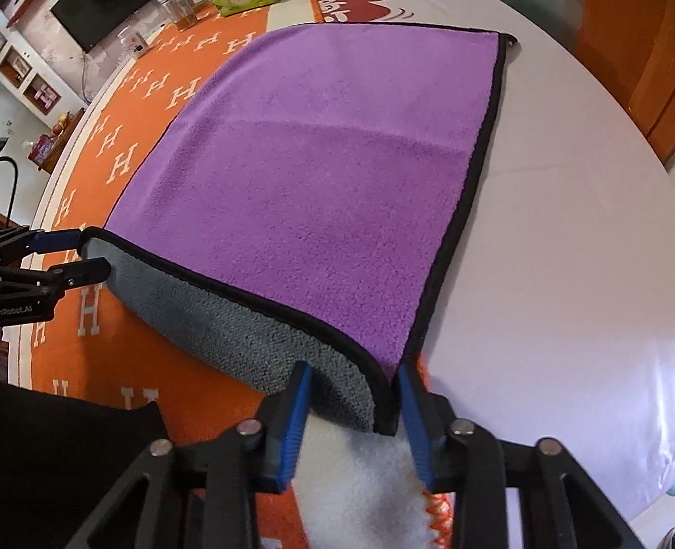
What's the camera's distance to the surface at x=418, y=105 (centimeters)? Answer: 18
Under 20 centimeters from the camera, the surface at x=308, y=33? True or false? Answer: false
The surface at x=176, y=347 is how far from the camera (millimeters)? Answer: 163
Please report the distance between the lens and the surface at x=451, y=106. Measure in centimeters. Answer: 17
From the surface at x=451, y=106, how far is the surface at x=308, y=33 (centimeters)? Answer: 20
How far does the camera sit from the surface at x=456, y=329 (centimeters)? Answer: 13
